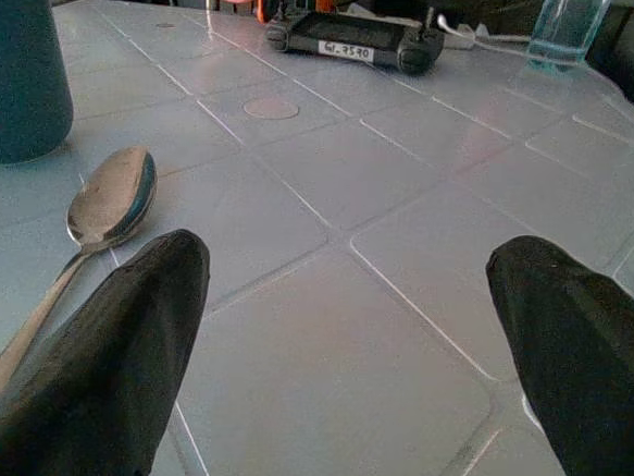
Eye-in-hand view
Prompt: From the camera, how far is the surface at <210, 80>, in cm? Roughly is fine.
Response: 40 centimetres

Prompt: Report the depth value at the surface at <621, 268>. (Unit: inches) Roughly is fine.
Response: 9 inches

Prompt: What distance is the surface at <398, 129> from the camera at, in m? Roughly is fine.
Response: 0.34 metres

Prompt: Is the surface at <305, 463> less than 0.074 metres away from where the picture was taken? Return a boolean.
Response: False

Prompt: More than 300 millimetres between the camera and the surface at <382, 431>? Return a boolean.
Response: False

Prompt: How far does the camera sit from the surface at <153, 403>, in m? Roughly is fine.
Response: 0.07 metres

